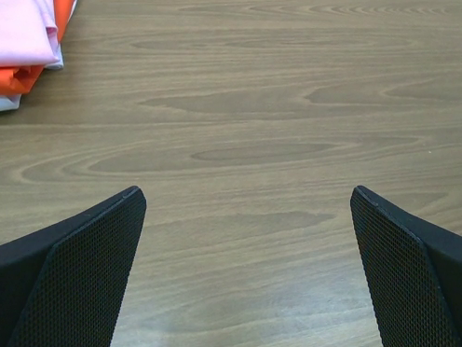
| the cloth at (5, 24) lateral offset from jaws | 22.3 centimetres left |
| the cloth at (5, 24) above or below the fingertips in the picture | above |
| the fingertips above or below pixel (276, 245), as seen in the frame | above |
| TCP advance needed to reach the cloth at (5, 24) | 21.2 centimetres |
